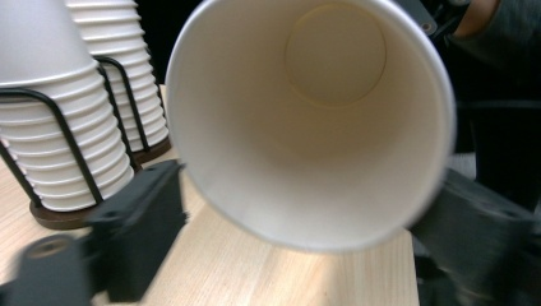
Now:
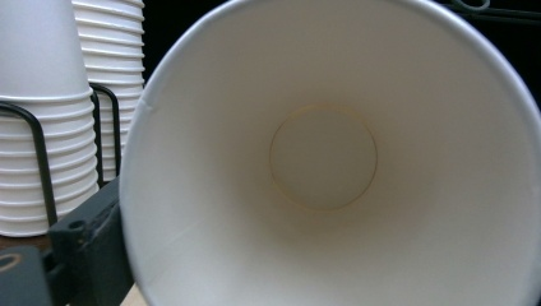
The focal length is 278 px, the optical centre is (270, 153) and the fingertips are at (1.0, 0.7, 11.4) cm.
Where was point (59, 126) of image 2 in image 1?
[76, 103]
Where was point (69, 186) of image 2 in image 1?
[101, 159]
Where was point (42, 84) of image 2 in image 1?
[48, 64]
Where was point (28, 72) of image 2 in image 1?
[31, 53]
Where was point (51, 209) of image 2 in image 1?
[92, 183]
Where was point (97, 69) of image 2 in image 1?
[96, 40]
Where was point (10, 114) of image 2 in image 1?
[27, 98]
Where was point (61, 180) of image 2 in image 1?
[93, 155]
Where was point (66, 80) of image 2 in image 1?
[70, 56]
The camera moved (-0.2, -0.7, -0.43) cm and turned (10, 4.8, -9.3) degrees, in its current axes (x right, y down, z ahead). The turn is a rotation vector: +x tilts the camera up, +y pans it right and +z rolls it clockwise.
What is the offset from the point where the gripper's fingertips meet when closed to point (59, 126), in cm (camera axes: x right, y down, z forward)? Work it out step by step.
Same point in image 1: (76, 103)
Lens distortion: small
Corrected for the turn = (76, 103) rotated by (-10, -4.8, 9.3) degrees = (52, 117)
Parallax in y = 117 − 126 = -9 px, too small to triangulate
Estimated depth ≈ 21.6 cm
Right of the camera ≈ -16.6 cm
Down from the camera ≈ -2.1 cm
From the fingertips = (right, down, depth) − fingertips = (-16.6, -2.1, 21.6) − (1.0, 0.7, 11.4) = (-17.6, -2.8, 10.2) cm
Is that point where the fingertips would close? no
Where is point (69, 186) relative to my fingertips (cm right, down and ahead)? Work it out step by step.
Same point in image 1: (101, 159)
Lens distortion: small
Corrected for the turn = (101, 159) rotated by (-10, -4.8, 9.3) degrees = (63, 178)
Parallax in y = 178 − 186 = -8 px, too small to triangulate
Estimated depth ≈ 23.7 cm
Right of the camera ≈ -17.4 cm
Down from the camera ≈ 2.9 cm
From the fingertips = (right, down, depth) − fingertips = (-17.4, 2.9, 23.7) − (1.0, 0.7, 11.4) = (-18.4, 2.2, 12.3) cm
Is that point where the fingertips would close? no
